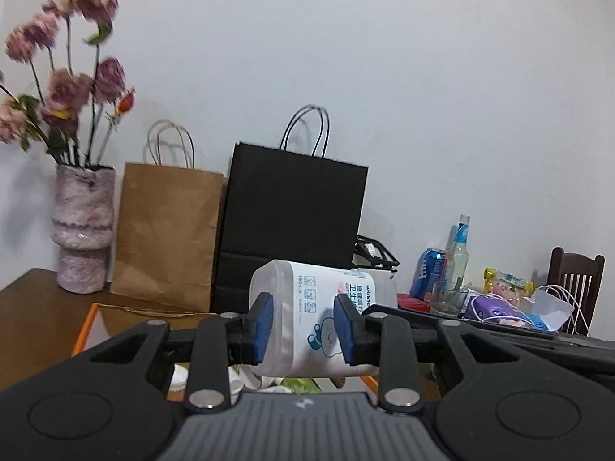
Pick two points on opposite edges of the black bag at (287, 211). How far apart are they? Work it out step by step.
Physical size ≈ 25.0 cm
Edges: (225, 203), (359, 221)
Apparent size = √((359 - 225)² + (221 - 203)²) = 135 px
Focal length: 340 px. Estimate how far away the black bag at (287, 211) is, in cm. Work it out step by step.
Distance = focal length × physical size / apparent size = 340 × 25.0 / 135 = 63.0 cm
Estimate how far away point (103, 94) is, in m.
0.418
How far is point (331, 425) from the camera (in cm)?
5.3
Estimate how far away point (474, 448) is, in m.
0.042
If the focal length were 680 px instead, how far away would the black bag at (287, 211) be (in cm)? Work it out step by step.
Distance = focal length × physical size / apparent size = 680 × 25.0 / 135 = 125.9 cm
